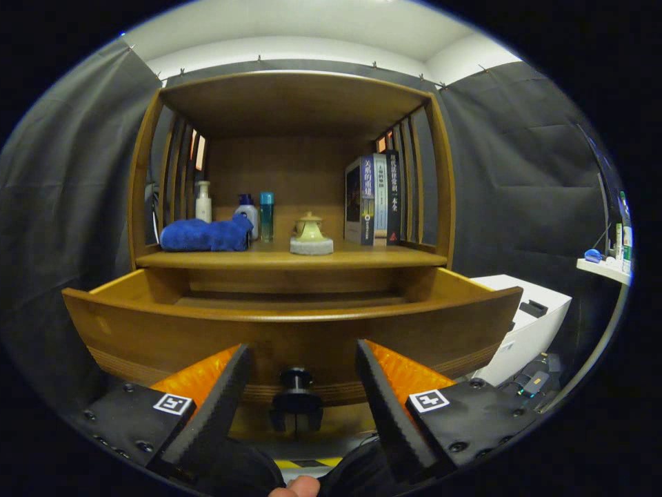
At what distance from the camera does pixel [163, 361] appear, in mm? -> 137mm
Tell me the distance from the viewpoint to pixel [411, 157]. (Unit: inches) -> 19.0in
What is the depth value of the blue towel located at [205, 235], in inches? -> 13.8in
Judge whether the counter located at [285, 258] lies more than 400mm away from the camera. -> no
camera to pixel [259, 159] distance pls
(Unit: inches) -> 23.9in
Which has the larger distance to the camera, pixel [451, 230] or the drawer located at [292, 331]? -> pixel [451, 230]
